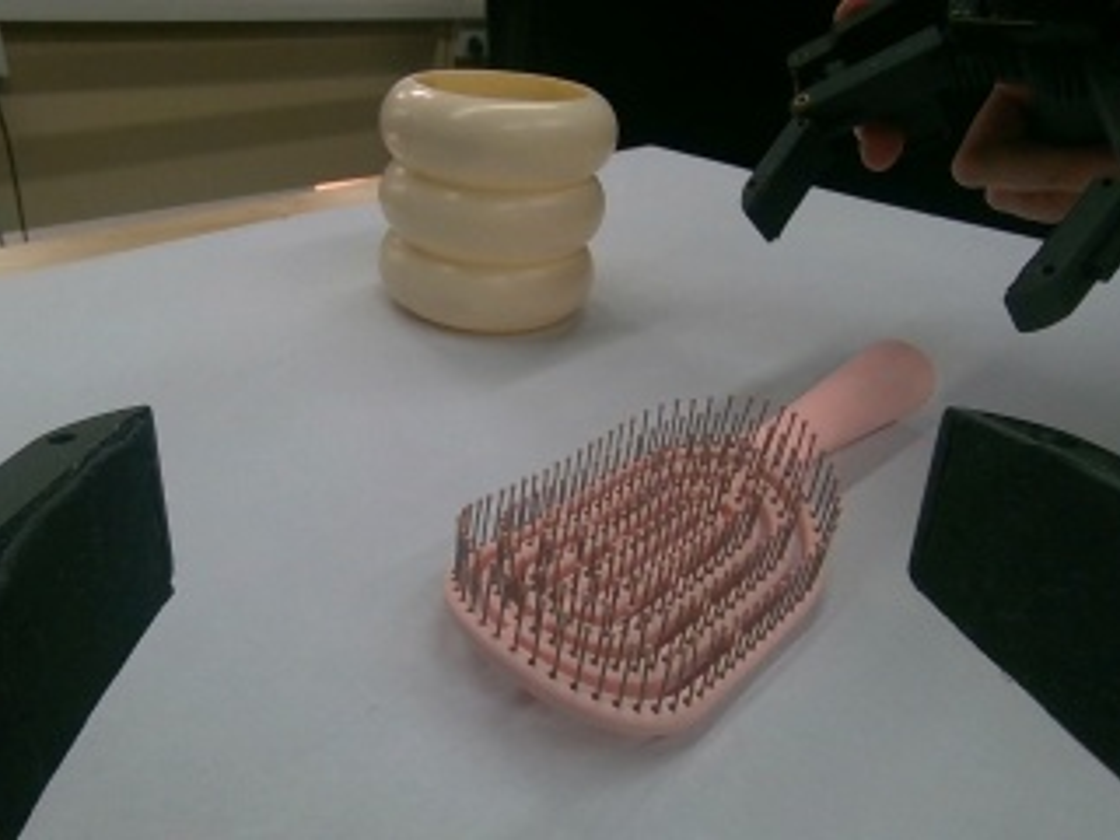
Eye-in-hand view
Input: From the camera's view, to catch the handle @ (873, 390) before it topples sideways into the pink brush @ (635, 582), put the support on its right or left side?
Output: Left.
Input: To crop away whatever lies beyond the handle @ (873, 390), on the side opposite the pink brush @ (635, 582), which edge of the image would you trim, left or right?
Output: Right.
